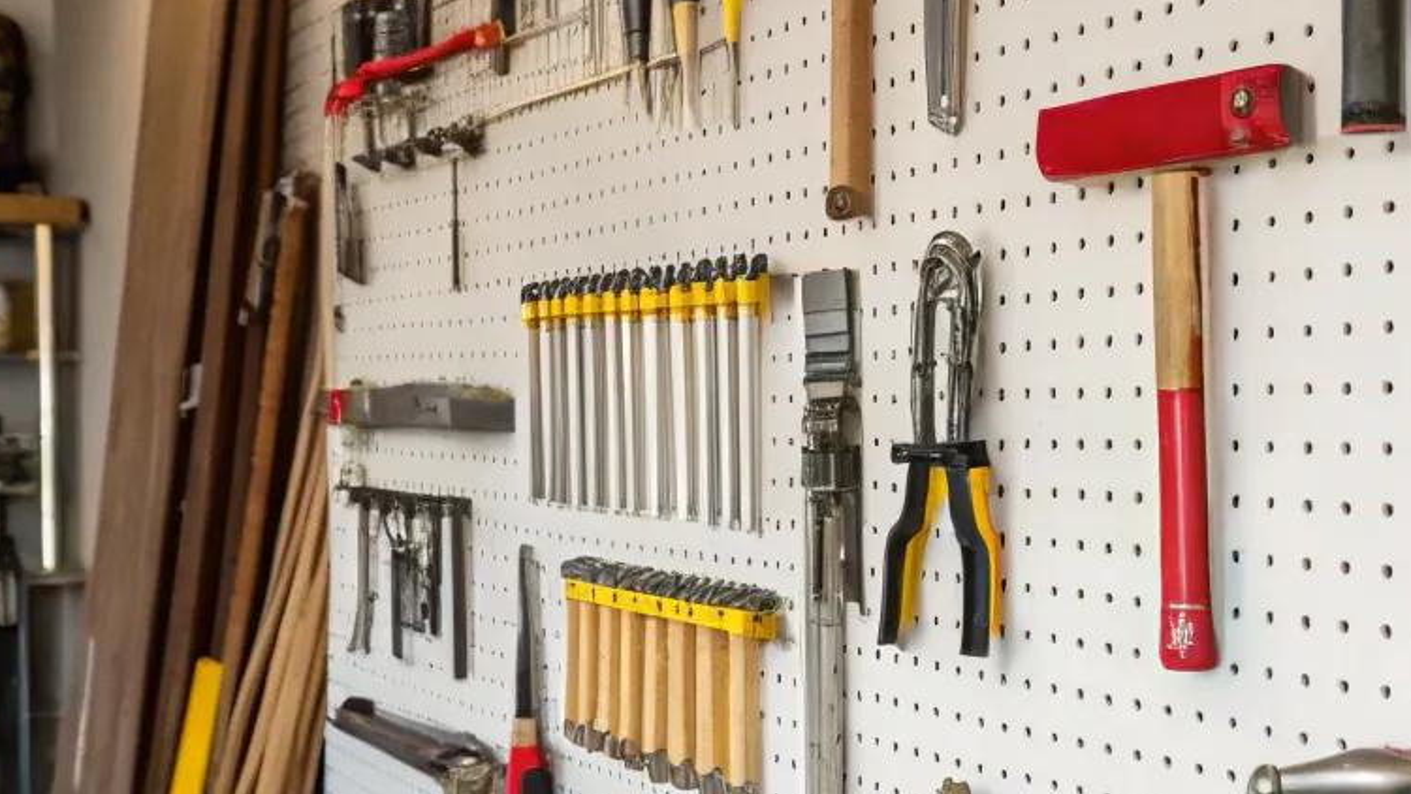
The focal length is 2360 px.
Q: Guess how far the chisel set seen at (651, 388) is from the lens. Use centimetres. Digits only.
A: 169.2
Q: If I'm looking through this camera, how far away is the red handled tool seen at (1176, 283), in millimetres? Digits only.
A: 1203
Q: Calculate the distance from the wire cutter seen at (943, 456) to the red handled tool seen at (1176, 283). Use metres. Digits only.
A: 0.207
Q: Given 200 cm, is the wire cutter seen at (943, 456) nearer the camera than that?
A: yes
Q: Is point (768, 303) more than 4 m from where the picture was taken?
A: no
